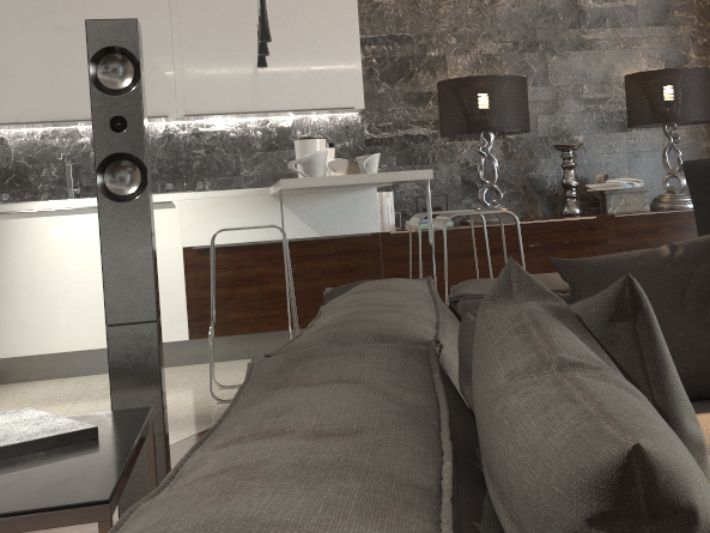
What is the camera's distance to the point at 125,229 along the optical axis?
2.09 meters

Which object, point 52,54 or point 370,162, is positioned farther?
point 52,54

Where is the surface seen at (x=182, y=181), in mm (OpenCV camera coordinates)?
(-1085, -550, 6956)

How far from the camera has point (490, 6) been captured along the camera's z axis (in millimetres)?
7116

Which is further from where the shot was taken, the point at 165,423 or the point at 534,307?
the point at 165,423

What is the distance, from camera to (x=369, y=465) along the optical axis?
86cm

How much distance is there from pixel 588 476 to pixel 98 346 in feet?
19.1

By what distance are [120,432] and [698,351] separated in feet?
3.74

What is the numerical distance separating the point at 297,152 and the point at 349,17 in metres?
0.95

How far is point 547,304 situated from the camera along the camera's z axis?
42.1 inches

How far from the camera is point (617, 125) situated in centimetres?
725

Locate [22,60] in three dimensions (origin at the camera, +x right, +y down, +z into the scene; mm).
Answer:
(-1938, -1223, 6506)

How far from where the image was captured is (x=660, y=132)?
729 centimetres

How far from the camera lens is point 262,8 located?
16.2ft

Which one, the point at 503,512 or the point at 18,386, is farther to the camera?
the point at 18,386

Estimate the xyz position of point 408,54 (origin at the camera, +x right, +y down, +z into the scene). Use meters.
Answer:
(0.36, -1.43, 7.08)

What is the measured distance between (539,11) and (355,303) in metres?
5.51

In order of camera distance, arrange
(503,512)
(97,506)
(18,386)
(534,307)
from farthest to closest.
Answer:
(18,386) > (97,506) > (534,307) > (503,512)

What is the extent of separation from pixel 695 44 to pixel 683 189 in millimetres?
1149

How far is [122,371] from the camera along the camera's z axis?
6.91 ft

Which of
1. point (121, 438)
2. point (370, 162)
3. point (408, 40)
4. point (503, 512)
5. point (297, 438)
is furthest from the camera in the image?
point (408, 40)

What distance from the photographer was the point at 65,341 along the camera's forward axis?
20.6 ft

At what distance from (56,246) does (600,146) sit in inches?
141
